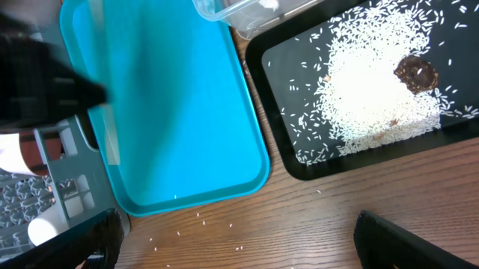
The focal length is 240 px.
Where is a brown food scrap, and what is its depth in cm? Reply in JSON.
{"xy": [416, 73], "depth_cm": 25.1}
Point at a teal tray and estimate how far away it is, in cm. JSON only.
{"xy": [193, 163], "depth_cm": 39.1}
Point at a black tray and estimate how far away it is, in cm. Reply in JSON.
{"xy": [459, 129], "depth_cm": 25.5}
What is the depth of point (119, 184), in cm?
44.6
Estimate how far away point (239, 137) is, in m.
0.36
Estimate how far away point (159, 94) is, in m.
0.40
